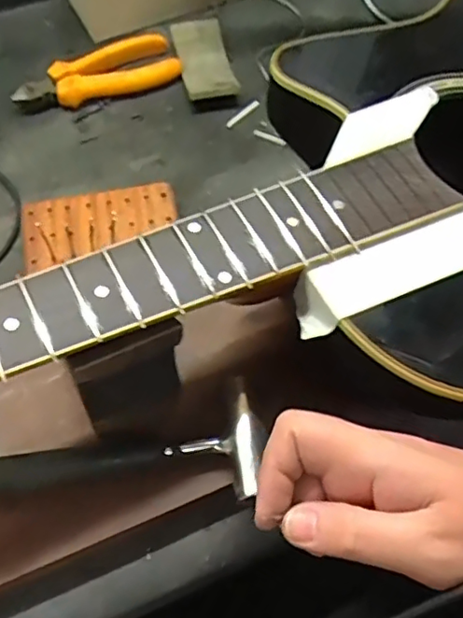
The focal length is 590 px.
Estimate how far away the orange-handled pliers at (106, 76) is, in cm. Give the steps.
Edge pixels: (11, 101), (173, 54)
Actual size across the line of sight ≈ 15.8 cm
Size in the image = √((173 - 11)² + (101 - 54)²) = 169 px
Depth = focal length × actual size / size in the image = 590 × 15.8 / 169 = 55.2 cm
